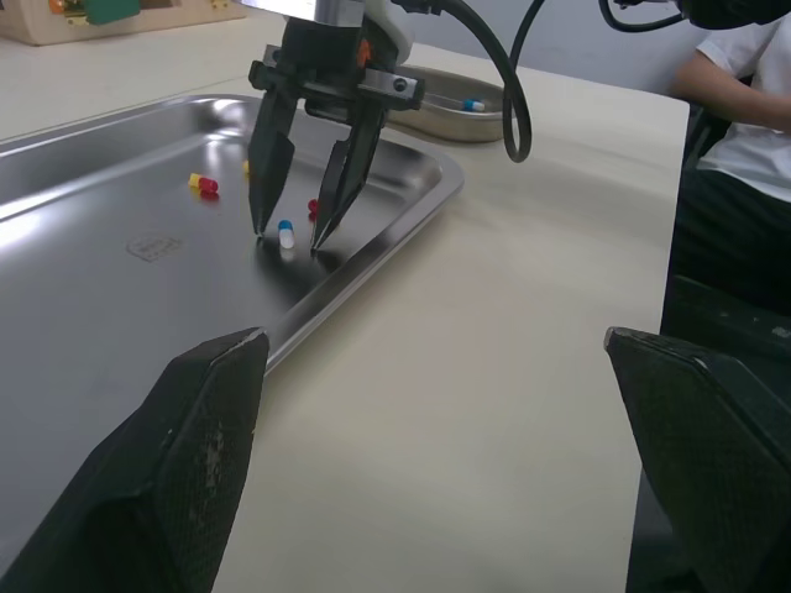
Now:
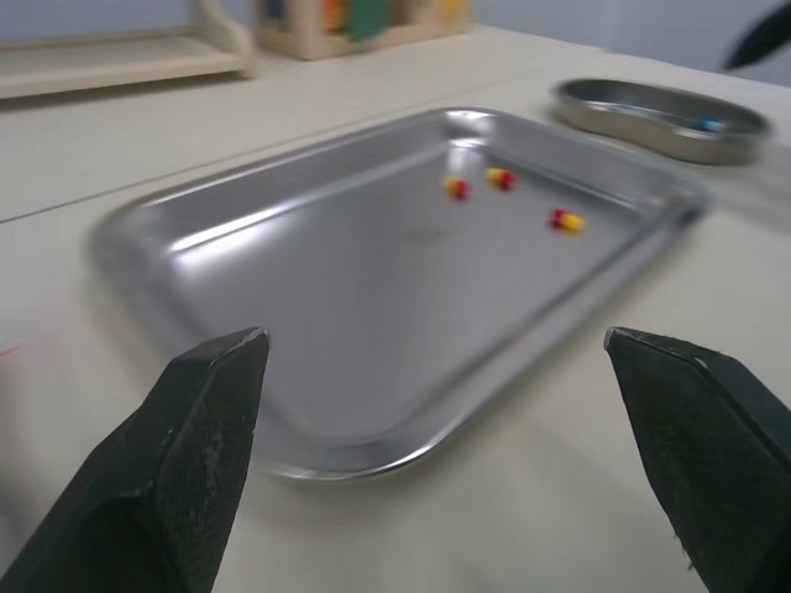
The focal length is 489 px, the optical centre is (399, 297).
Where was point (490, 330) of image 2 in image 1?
hidden
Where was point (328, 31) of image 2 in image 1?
[62, 9]
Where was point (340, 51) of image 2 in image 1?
[80, 36]
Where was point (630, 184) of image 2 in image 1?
[391, 167]
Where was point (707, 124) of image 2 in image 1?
[470, 104]
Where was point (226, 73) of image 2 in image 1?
out of view
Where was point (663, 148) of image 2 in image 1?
[428, 129]
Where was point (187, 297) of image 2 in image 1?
out of view
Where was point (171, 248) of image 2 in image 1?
out of view
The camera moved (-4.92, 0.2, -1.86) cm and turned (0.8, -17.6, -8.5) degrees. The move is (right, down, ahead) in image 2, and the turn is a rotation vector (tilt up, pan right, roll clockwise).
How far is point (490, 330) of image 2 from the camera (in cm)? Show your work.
Match in image 1: hidden, so can't triangulate
Estimated depth ~ 21.4 cm
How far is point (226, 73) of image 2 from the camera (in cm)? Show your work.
Match in image 1: out of view, so can't triangulate
Estimated depth ~ 52.0 cm
